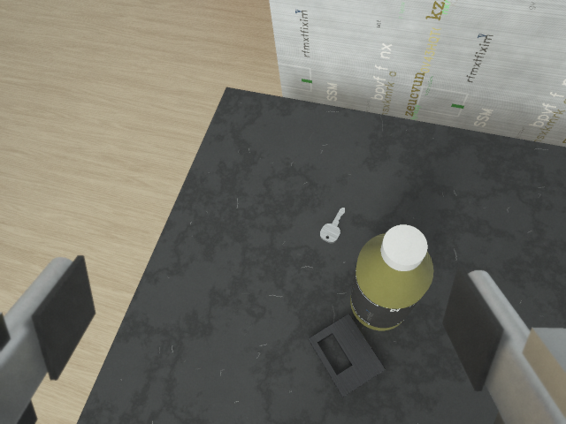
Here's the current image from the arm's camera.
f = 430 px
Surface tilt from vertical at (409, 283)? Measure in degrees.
27°

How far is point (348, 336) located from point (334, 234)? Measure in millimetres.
112 millimetres

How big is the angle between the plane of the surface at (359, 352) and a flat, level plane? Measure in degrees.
0°

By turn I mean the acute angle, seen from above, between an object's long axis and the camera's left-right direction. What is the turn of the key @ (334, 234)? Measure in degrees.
60°

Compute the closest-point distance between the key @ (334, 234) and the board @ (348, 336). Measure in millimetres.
80 millimetres

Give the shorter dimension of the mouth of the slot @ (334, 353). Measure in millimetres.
18 millimetres

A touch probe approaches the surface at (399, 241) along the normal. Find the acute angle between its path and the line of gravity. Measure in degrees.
0°

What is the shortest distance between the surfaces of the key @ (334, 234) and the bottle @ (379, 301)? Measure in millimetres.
49 millimetres

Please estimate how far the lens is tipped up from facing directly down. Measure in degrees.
26°

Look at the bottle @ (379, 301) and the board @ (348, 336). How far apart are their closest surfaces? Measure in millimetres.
5 millimetres

